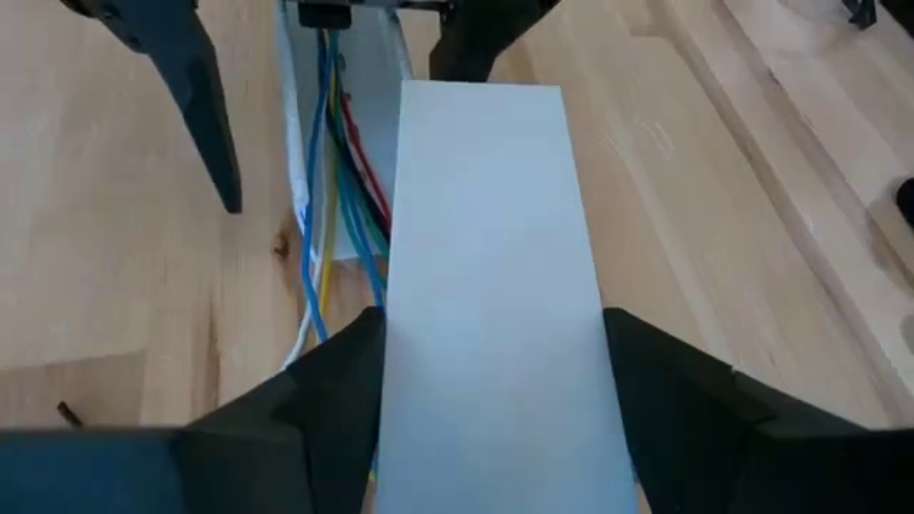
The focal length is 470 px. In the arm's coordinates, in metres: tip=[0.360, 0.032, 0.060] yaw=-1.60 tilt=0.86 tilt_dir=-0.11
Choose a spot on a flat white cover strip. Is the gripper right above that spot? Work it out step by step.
Flat white cover strip: at (486, 271)
Going straight down, the gripper lands at: (497, 336)
Offset right in the picture ≈ -0.004 m
Offset up in the picture ≈ 0.009 m
Picture right, in the arm's axes = (cos(yaw), sin(yaw)) = (cos(-1.60), sin(-1.60)) = (-0.029, -1.000)
Picture up, in the arm's axes = (-sin(yaw), cos(yaw)) = (1.000, -0.029)
Move = offset right * picture right + offset up * picture up = -0.004 * (-0.029, -1.000) + 0.009 * (1.000, -0.029) = (0.009, 0.004) m
Goal = tip + move = (0.360, 0.032) + (0.009, 0.004) = (0.369, 0.036) m
Length of the move = sqrt(0.009^2 + 0.004^2) = 0.010 m
Lined up (within 0.02 m)? 0.010 < 0.02, so yes
